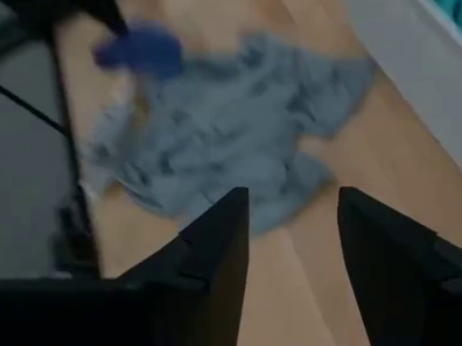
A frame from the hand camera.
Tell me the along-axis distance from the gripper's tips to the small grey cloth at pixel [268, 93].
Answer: ~36.8 centimetres
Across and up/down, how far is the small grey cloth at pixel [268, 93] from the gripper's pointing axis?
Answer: right 0.4 centimetres; down 5.9 centimetres
